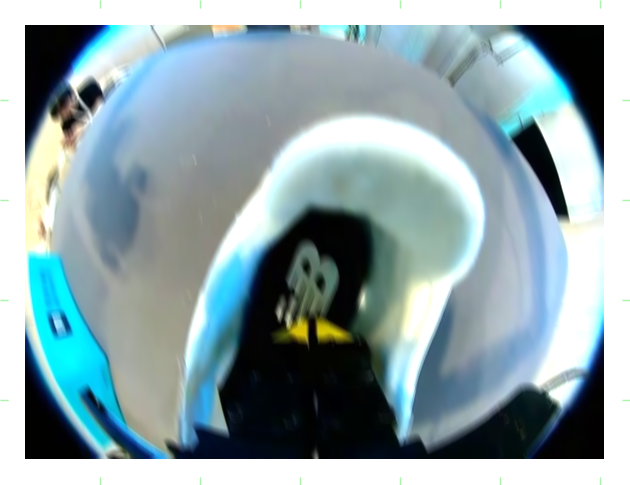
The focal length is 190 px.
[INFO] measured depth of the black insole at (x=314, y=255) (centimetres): 10.5
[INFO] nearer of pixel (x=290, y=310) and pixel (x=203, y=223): pixel (x=290, y=310)
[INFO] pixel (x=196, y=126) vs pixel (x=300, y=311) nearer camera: pixel (x=300, y=311)
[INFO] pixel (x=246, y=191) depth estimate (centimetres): 14.1
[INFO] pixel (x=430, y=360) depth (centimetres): 13.3
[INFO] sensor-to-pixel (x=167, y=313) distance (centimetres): 13.2
